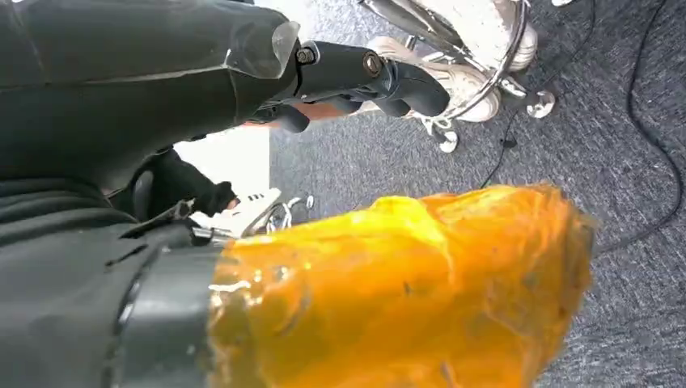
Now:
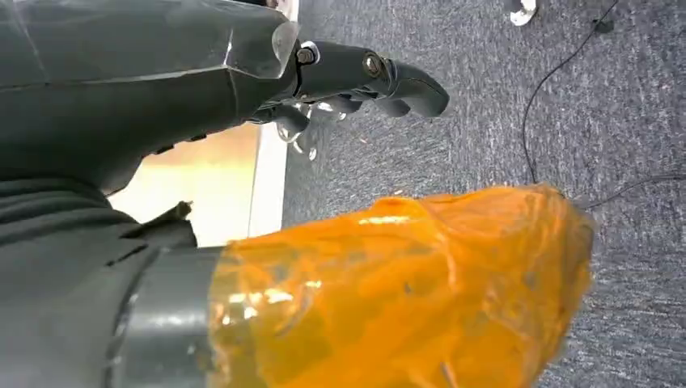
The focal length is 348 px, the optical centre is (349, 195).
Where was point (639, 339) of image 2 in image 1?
out of view
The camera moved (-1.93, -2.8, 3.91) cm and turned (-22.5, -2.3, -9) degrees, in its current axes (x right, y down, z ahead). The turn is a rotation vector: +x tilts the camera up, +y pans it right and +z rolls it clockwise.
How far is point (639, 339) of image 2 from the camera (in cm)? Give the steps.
In image 1: out of view, so can't triangulate
Depth ≈ 38.9 cm
